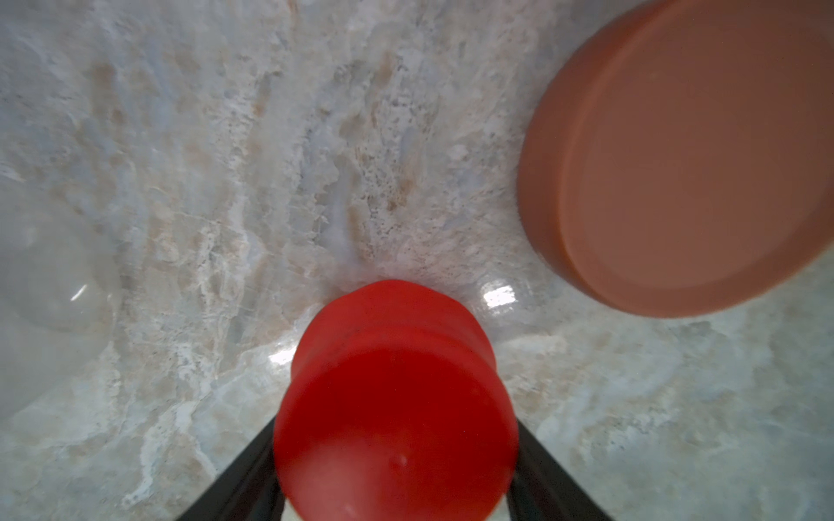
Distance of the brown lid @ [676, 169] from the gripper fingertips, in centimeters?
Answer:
10.4
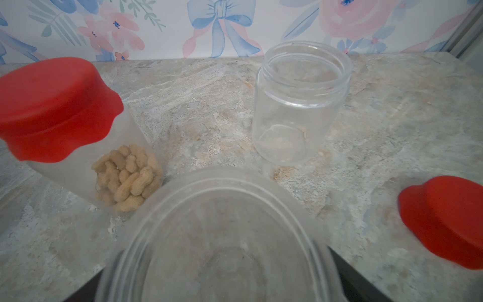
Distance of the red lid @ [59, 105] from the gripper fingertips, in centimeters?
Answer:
12.3
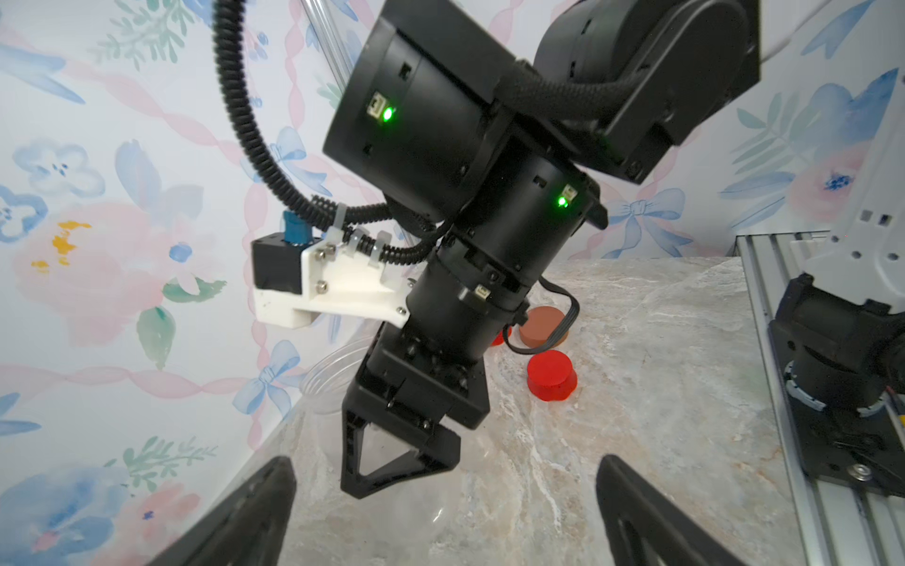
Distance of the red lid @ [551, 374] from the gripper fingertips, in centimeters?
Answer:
39.6
